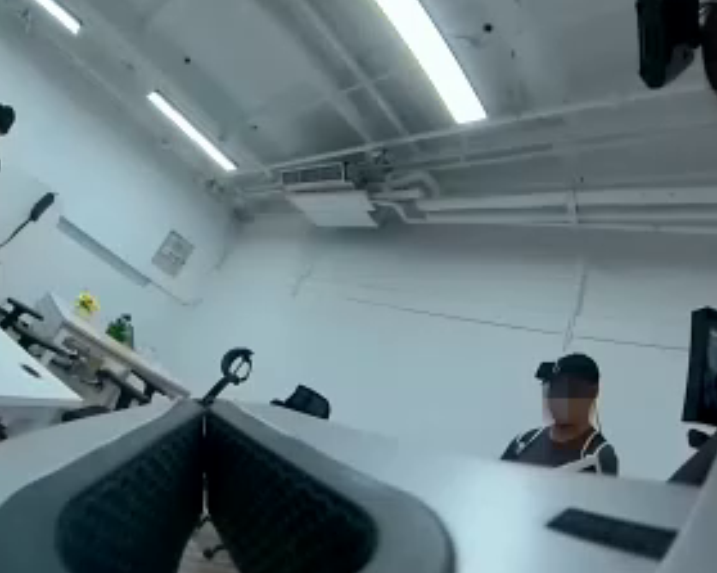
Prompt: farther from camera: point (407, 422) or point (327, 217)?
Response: point (327, 217)

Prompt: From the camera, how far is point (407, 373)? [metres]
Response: 3.31

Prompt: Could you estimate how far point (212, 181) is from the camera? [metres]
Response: 4.82

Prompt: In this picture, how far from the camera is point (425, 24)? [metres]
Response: 1.77

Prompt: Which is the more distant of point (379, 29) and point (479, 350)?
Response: point (479, 350)

